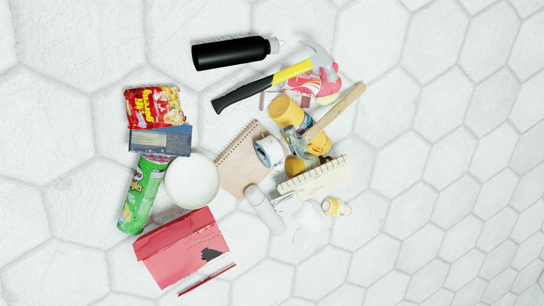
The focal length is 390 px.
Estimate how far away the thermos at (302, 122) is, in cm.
110.6
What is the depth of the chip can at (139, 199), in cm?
100.4
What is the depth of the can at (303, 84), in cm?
105.0
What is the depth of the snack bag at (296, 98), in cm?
108.9
